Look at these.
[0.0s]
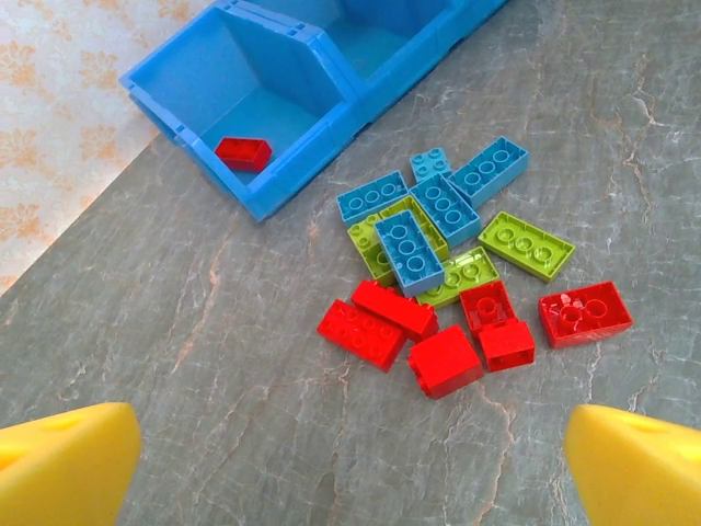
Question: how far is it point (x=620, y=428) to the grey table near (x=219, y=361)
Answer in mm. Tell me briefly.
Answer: approx 352 mm

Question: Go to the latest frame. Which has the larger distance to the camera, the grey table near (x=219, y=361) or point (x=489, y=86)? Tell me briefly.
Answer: Point (x=489, y=86) lies farther out.

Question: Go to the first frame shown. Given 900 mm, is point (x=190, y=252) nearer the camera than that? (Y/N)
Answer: Y

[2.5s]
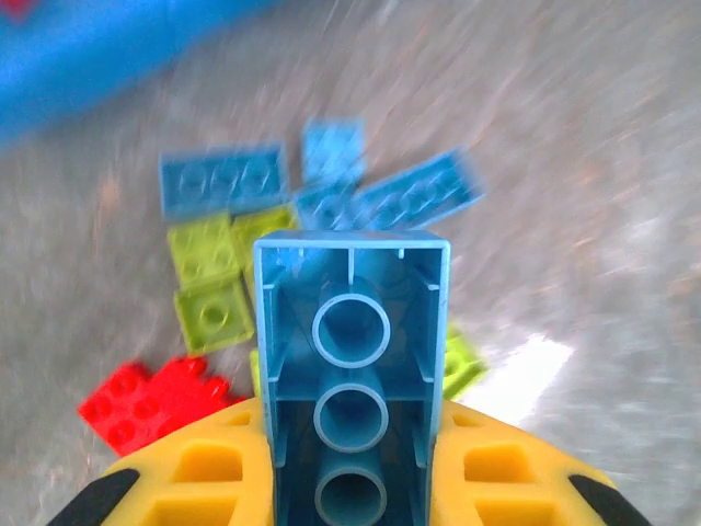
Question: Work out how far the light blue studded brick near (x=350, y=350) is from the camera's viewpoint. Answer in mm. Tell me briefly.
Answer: I'd estimate 77 mm.

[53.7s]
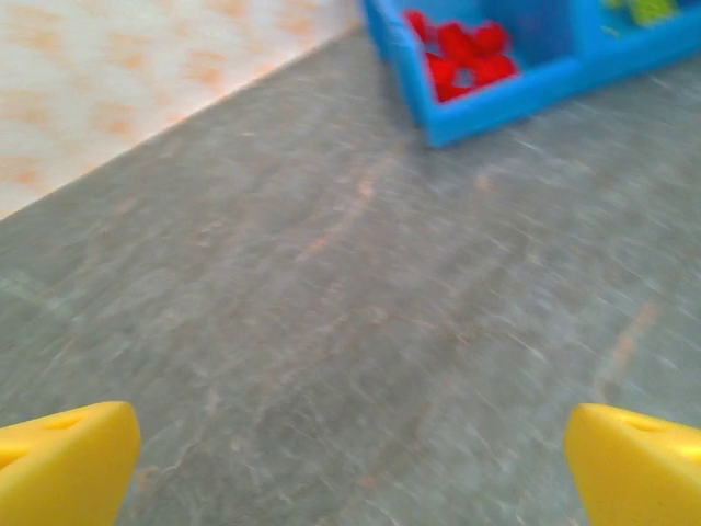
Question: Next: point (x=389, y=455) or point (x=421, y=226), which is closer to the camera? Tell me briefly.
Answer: Going with point (x=389, y=455).

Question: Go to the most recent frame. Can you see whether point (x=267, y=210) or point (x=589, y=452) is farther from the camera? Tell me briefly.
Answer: Looks like point (x=267, y=210).

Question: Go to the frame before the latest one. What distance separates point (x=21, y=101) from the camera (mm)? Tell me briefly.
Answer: Maybe 198 mm.

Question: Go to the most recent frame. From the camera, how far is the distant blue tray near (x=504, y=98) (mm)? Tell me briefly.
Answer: 374 mm from the camera.

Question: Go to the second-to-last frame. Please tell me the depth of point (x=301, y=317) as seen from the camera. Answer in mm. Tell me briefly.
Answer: The depth is 82 mm.

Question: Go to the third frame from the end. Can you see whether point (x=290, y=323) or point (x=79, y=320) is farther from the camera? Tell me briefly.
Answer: point (x=79, y=320)

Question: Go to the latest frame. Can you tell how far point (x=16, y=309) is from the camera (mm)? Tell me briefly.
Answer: 483 mm from the camera.

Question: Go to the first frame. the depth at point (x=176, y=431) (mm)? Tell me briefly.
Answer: About 363 mm.

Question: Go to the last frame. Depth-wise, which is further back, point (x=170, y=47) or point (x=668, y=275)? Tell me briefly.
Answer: Point (x=170, y=47) is the farther one.

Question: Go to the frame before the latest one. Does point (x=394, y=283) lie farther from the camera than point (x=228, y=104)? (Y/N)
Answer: N

